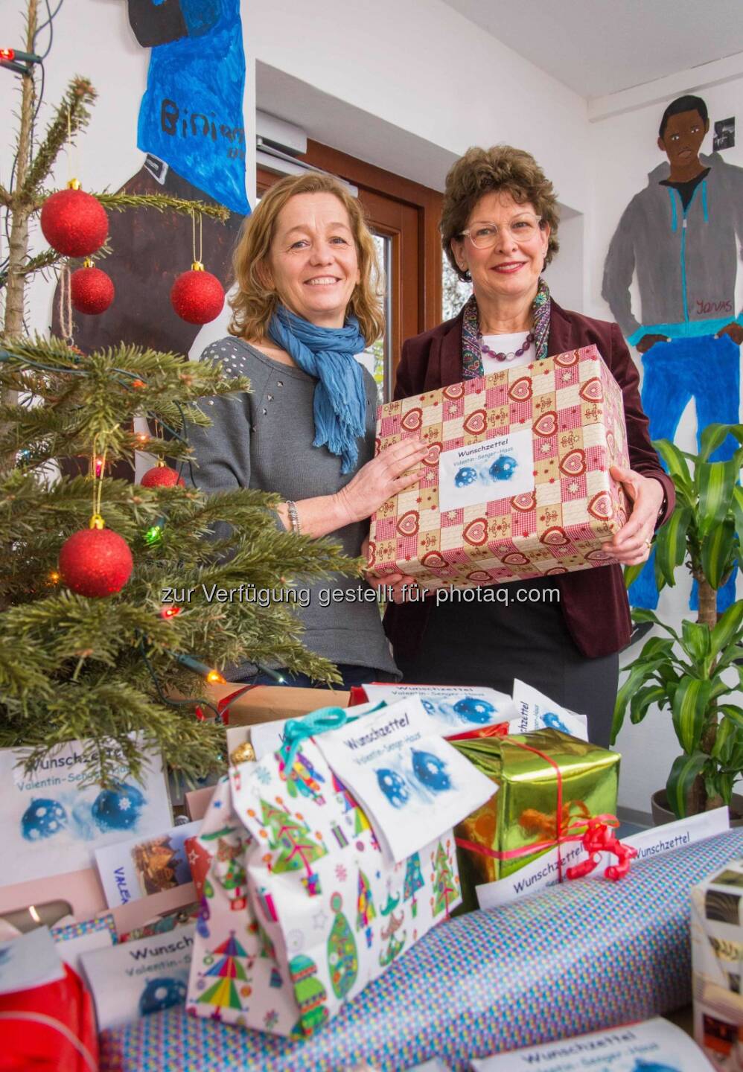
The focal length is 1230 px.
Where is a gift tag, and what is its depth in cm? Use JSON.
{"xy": [403, 776], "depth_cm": 123.8}
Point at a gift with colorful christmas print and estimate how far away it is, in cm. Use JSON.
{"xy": [307, 891], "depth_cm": 110.2}
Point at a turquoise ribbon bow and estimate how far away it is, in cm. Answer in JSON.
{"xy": [314, 728], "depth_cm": 124.0}
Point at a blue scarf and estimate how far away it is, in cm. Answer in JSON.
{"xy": [329, 377], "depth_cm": 210.5}
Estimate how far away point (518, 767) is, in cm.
135.2
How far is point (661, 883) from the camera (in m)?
1.321
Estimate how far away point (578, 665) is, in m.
2.338
